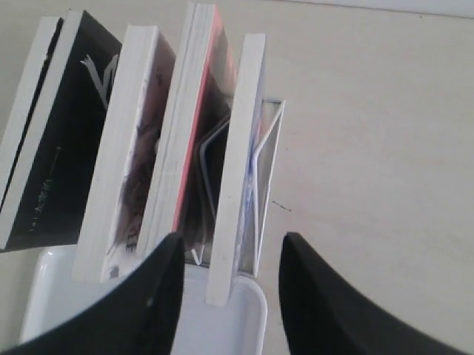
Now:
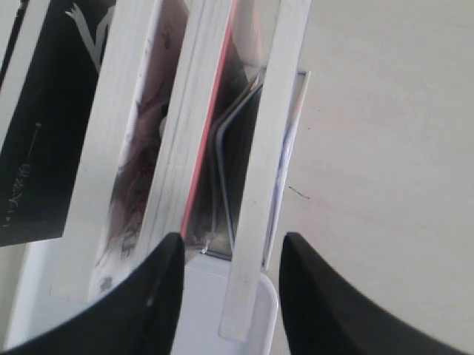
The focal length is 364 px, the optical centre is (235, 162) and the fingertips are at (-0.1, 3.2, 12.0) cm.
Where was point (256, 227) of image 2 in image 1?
[231, 217]
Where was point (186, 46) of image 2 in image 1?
[174, 82]
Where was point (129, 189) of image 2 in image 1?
[131, 195]
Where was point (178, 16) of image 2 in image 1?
[167, 62]
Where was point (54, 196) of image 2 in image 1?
[69, 207]
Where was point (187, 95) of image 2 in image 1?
[175, 119]
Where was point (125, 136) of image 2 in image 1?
[128, 152]
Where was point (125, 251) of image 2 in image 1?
[129, 248]
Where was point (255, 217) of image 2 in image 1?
[230, 208]
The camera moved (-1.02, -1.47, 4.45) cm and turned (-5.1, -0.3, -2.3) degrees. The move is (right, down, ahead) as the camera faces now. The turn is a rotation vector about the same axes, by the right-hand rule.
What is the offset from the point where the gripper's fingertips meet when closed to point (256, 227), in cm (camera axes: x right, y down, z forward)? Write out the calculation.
Same point in image 1: (231, 217)
Lens distortion: small
Corrected for the turn = (231, 217) rotated by (5.1, 0.3, 2.3) degrees = (231, 184)
Shift in y = 184 − 227 = -43 px
Pixels from centre = 184 − 162 = 22 px
Depth = (focal length × move down − pixels from centre × move ahead) / shift = (364 × (-1.47) − 22 × 4.45) / (-43) = (-535.08 − 97.9) / (-43) = -632.98 / (-43) = 14.7 cm
Right of the camera = (x − centre x) × depth / focal length = (256 − 235) × 14.7 / 364 = 0.8 cm
Down from the camera = (y − centre y) × depth / focal length = (227 − 162) × 14.7 / 364 = 2.6 cm
Offset = (right, down, depth) − fingertips = (0.8, 2.6, 14.7) − (-0.1, 3.2, 12.0) = (0.9, -0.6, 2.7) cm
If I closed now, would that point be between the fingertips? no
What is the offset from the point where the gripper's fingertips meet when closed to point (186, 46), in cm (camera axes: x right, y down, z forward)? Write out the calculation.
Same point in image 1: (174, 82)
Lens distortion: small
Corrected for the turn = (174, 82) rotated by (5.1, 0.3, 2.3) degrees = (178, 45)
Shift in x = 178 − 186 = -8 px, too small to triangulate
Depth by eye ≈ 15.0 cm
Right of the camera = (x − centre x) × depth / focal length = (186 − 235) × 15.0 / 364 = -2.0 cm
Down from the camera = (y − centre y) × depth / focal length = (46 − 162) × 15.0 / 364 = -4.8 cm
Offset = (right, down, depth) − fingertips = (-2.0, -4.8, 15.0) − (-0.1, 3.2, 12.0) = (-1.9, -8.0, 3.0) cm
If I closed now, would that point be between the fingertips? no
